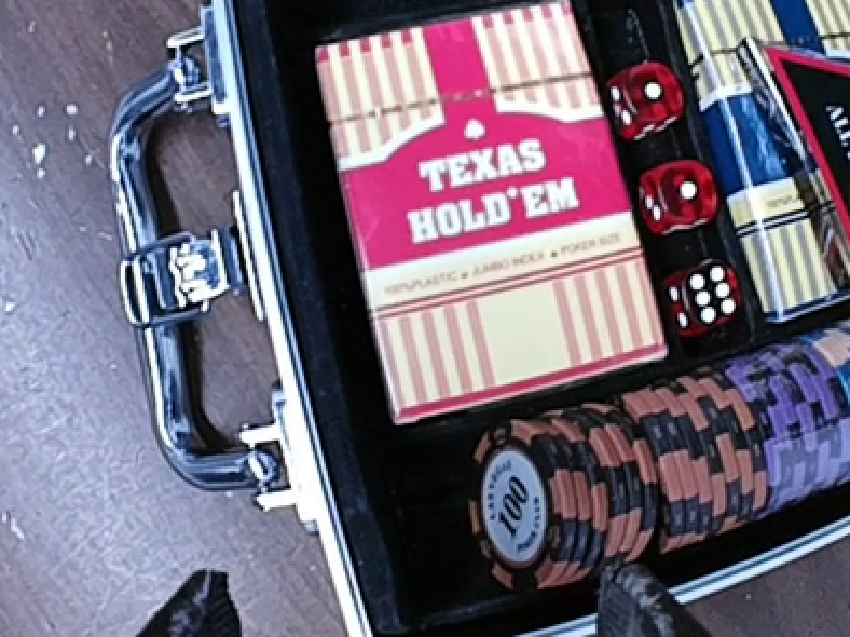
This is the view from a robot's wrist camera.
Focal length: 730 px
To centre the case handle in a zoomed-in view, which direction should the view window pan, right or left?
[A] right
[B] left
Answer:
B
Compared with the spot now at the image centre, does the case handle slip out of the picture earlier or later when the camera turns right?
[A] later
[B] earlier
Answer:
B
